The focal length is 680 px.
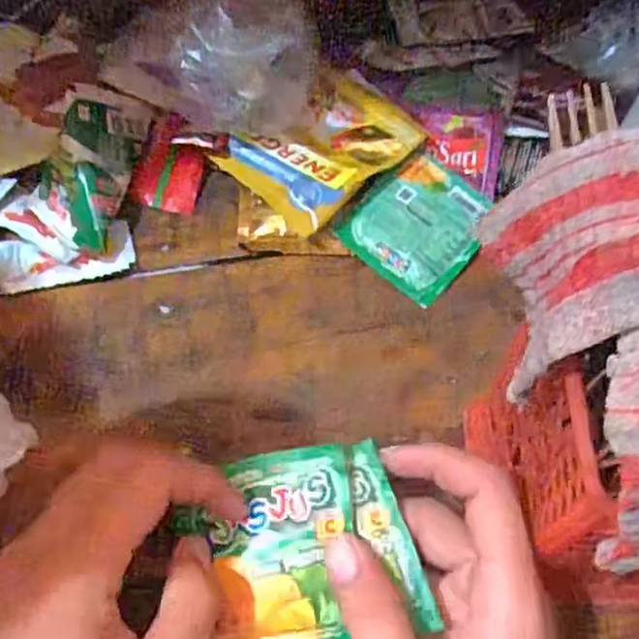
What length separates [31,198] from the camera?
0.40 meters

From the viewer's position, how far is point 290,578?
0.27 metres

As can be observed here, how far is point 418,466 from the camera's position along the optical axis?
0.27m

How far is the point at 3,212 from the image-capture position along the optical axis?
1.301 ft

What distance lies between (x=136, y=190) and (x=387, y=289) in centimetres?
16.4

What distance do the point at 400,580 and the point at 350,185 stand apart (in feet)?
0.71

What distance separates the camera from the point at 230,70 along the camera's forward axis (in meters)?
0.36

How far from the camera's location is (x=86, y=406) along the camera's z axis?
1.106 ft

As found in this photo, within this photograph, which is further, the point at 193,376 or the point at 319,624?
the point at 193,376

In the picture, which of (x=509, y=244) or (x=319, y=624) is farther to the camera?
(x=319, y=624)

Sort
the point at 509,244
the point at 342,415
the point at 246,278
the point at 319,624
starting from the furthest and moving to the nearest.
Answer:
the point at 246,278 > the point at 342,415 > the point at 319,624 > the point at 509,244

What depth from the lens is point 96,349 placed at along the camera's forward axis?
36.1 cm

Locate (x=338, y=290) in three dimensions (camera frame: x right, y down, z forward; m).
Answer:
(0.011, -0.016, 0.386)

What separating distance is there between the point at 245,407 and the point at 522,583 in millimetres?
163

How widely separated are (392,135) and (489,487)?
0.750 ft

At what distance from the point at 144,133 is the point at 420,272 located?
0.627 ft

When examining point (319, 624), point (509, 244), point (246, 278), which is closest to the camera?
point (509, 244)

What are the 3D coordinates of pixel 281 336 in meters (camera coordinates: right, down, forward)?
(-0.021, 0.009, 0.371)

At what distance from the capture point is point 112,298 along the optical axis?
14.97 inches

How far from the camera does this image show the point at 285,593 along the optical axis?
0.27m

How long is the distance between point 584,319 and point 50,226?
308mm

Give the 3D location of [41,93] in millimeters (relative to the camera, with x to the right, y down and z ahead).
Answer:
(-173, -140, 421)
